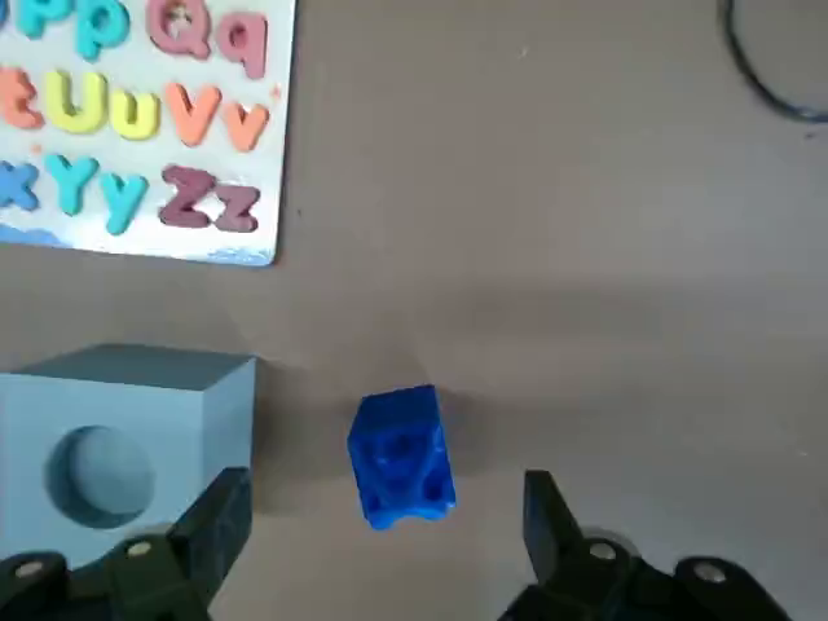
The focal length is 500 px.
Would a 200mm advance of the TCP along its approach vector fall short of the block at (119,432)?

no

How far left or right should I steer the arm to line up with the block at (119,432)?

left: 132mm

